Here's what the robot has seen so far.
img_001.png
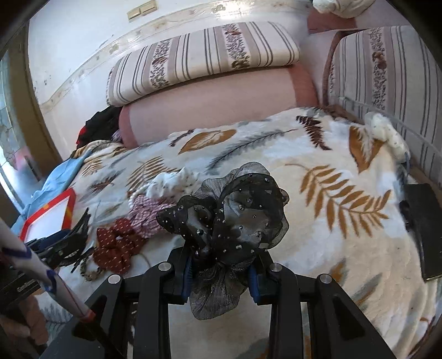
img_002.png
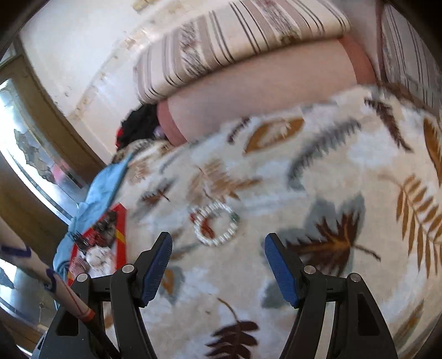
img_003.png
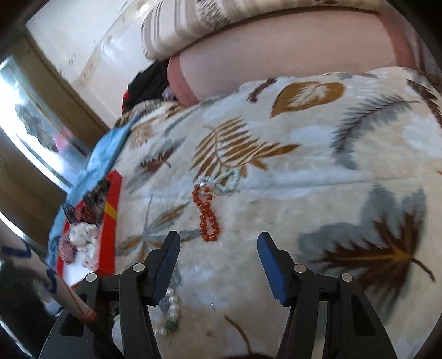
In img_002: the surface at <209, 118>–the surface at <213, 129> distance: 4.5 cm
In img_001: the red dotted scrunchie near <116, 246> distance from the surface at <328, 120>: 54.7 cm
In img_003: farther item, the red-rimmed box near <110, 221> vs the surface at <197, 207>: the red-rimmed box near <110, 221>
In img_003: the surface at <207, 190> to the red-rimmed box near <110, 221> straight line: 19.7 cm
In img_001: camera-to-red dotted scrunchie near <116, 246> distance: 18.2 cm
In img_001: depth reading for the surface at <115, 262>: 16.8 cm
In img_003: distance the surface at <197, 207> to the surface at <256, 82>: 36.2 cm
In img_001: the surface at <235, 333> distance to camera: 11.0 cm
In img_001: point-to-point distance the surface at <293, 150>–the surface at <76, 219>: 50.7 cm
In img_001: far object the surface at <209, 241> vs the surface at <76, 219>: the surface at <76, 219>
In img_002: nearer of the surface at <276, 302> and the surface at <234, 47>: the surface at <276, 302>
